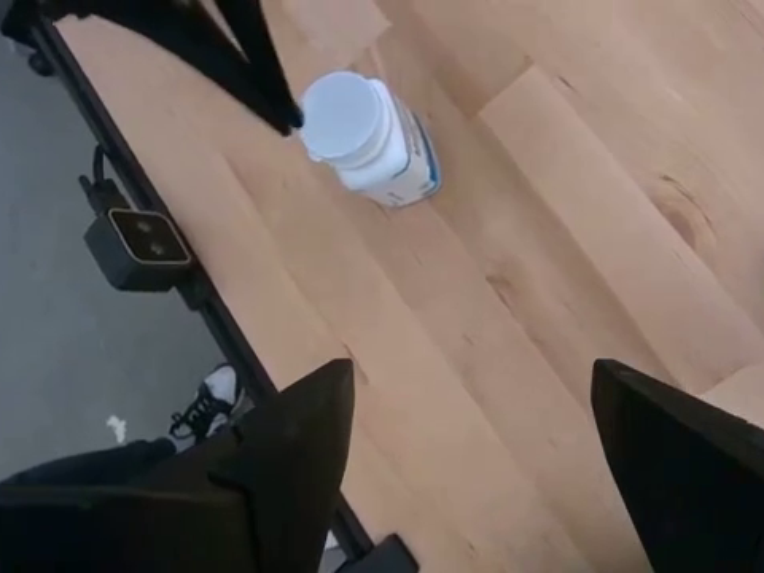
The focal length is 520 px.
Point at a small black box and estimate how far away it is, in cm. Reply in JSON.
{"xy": [132, 237], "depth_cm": 31.2}
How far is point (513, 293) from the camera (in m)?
0.285
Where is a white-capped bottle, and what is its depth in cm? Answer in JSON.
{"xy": [362, 134], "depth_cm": 21.8}
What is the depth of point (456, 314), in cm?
29.5
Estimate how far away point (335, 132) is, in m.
0.222
